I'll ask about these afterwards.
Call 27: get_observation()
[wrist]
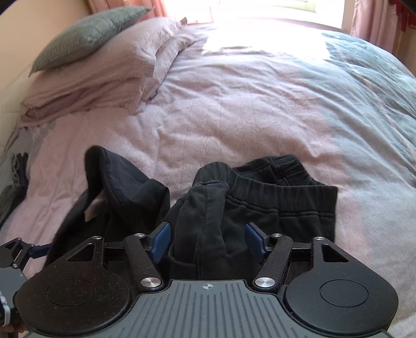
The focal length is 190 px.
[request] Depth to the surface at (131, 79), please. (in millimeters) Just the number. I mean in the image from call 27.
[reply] 459
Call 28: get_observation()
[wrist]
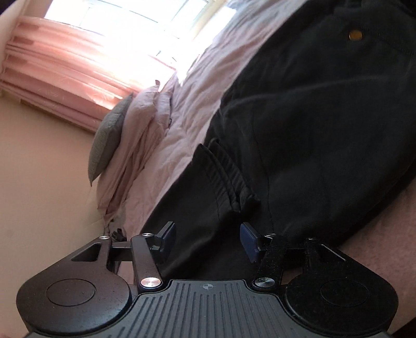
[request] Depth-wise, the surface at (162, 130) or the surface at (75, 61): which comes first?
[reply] surface at (162, 130)
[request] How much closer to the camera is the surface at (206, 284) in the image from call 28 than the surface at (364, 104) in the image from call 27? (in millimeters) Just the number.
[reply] 309
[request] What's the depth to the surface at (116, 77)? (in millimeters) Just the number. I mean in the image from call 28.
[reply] 1472
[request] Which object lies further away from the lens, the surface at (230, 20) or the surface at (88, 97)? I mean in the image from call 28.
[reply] surface at (88, 97)
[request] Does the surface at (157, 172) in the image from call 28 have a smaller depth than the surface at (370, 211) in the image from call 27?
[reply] no
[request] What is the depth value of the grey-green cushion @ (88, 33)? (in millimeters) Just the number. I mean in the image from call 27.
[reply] 366
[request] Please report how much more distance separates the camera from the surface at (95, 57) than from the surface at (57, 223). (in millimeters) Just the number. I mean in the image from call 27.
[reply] 127
